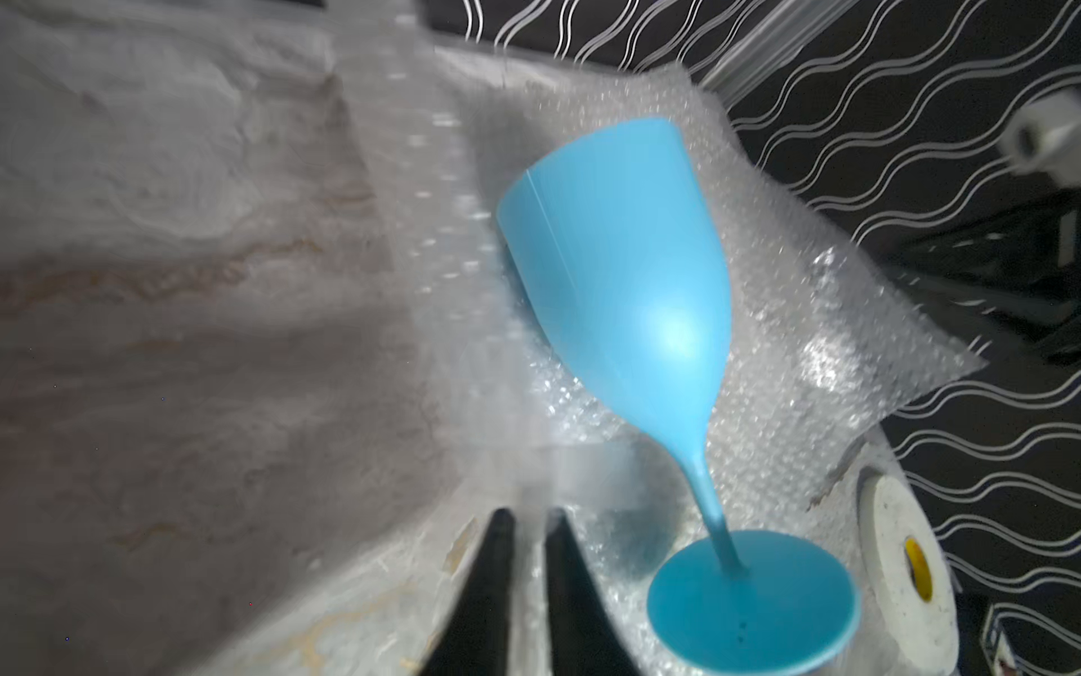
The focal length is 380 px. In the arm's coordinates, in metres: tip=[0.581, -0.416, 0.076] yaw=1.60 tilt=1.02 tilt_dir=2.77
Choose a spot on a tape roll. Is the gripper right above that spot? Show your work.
Tape roll: at (902, 555)
Going straight down, the gripper lands at: (458, 529)
Offset right in the picture: about 0.354 m
Offset up in the picture: about -0.024 m
Picture right, in the arm's axes = (cos(yaw), sin(yaw)) = (cos(1.60), sin(1.60)) = (-0.029, 1.000)
Picture up, in the arm's axes = (-sin(yaw), cos(yaw)) = (-1.000, -0.029)
Move = offset right * picture right + offset up * picture up = 0.354 * (-0.029, 1.000) + (-0.024) * (-1.000, -0.029) = (0.014, 0.355) m
Goal = tip + move = (0.581, -0.416) + (0.014, 0.355) = (0.595, -0.061) m
Distance to move = sqrt(0.014^2 + 0.355^2) = 0.355 m
Lined up (within 0.02 m)? 0.355 >= 0.02, so no
